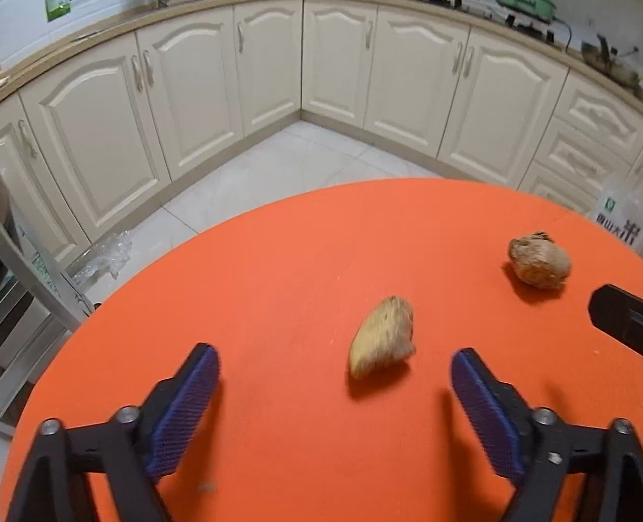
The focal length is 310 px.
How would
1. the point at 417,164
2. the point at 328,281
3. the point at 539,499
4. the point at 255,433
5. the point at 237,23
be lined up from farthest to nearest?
the point at 417,164 → the point at 237,23 → the point at 328,281 → the point at 255,433 → the point at 539,499

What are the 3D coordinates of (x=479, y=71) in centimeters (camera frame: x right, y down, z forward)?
(56.2, -69.0, 93.1)

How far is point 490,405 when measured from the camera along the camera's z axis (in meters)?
0.083

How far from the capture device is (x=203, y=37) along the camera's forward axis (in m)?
0.960

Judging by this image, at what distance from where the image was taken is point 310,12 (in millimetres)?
1151

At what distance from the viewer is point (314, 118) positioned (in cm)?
157.6

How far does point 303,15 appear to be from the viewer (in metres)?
1.179

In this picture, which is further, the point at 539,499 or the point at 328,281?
the point at 328,281

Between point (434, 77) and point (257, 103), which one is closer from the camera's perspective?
point (434, 77)

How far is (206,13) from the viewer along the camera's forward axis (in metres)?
0.897

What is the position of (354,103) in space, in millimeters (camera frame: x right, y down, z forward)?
(147, -721, 1367)

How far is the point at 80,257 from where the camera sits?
101.2 centimetres

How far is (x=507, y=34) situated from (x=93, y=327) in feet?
4.182

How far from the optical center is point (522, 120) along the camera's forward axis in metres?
0.943

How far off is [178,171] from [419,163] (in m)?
1.054

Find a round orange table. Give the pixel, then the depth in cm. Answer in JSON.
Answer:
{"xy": [313, 264], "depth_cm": 20.1}

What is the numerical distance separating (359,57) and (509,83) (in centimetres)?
63.4

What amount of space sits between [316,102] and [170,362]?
1.584 metres
